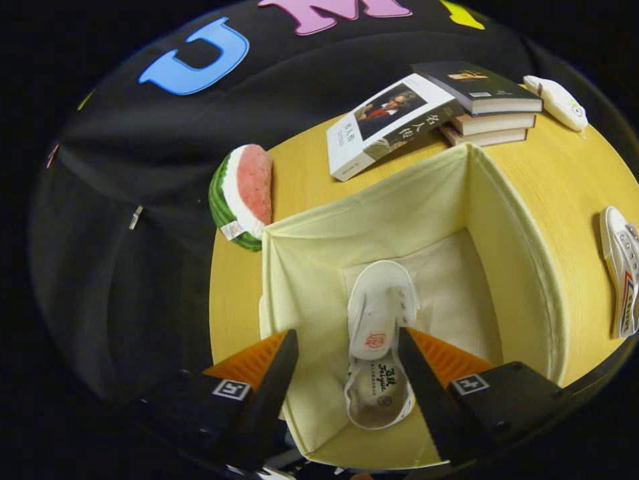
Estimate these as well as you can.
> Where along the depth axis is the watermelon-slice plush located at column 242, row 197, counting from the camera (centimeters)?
40.9 cm
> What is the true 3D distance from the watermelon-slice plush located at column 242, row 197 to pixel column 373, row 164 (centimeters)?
26.2 cm
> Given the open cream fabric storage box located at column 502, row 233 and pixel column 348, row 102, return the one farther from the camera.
pixel column 348, row 102
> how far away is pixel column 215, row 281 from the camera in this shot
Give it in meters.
0.540 m
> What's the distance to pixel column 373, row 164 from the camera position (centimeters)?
37.7 cm
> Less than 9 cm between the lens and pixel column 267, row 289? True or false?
false
